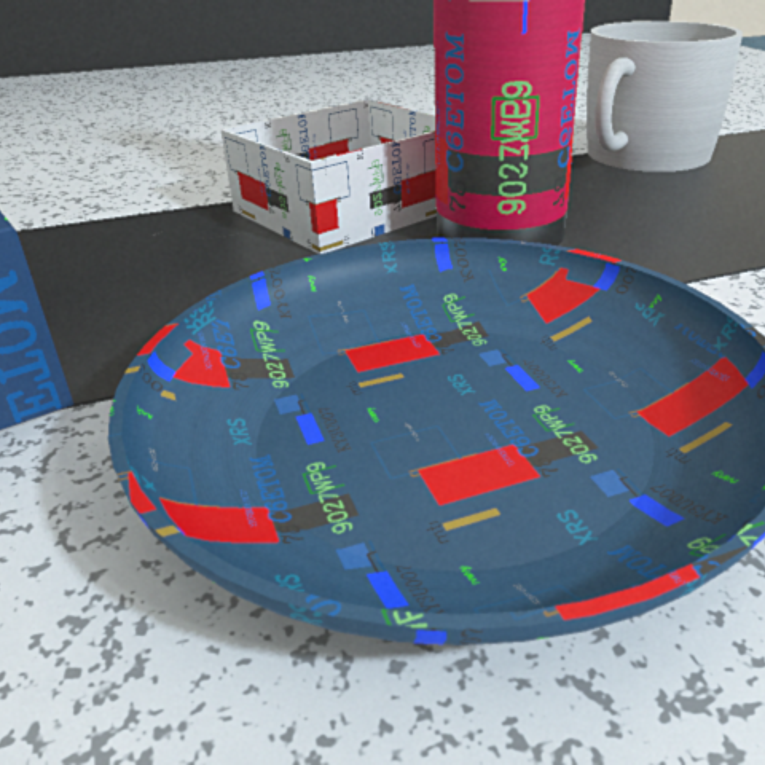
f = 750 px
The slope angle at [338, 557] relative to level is 18 degrees.
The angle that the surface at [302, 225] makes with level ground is 90 degrees.
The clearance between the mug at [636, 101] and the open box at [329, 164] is 9.1 cm.
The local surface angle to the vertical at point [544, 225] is 1 degree.
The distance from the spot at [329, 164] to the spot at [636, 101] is 21.8 cm.
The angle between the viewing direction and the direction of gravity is 57 degrees.
